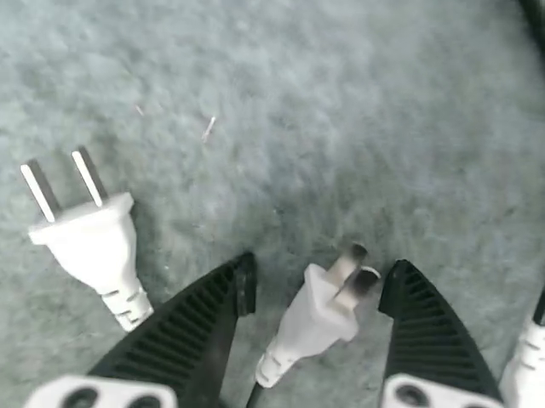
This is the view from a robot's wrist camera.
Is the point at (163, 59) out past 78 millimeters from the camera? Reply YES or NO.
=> YES
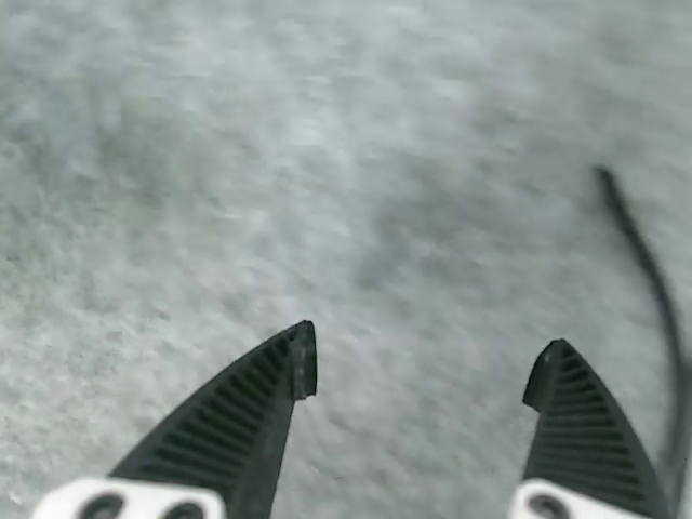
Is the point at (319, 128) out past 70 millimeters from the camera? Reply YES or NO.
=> YES
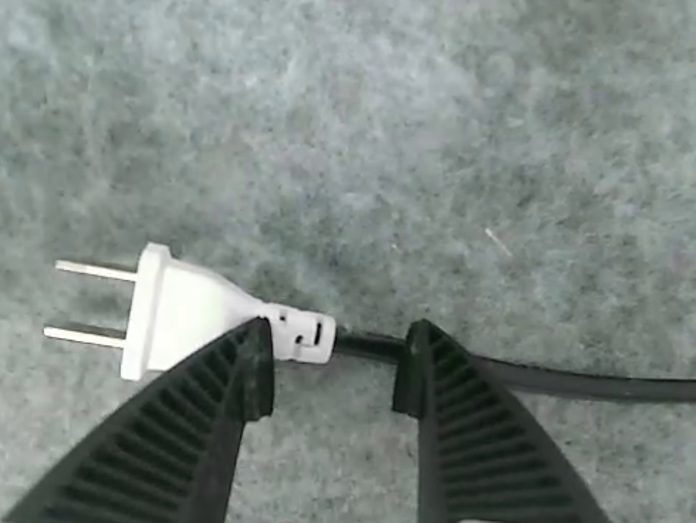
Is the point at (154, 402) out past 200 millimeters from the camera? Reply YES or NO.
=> NO
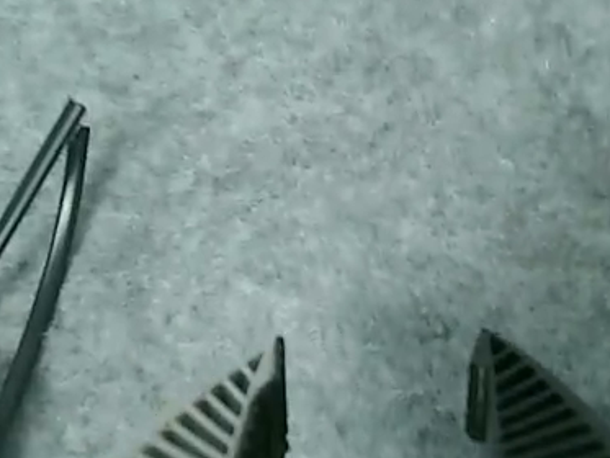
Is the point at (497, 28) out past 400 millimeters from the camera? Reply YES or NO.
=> NO
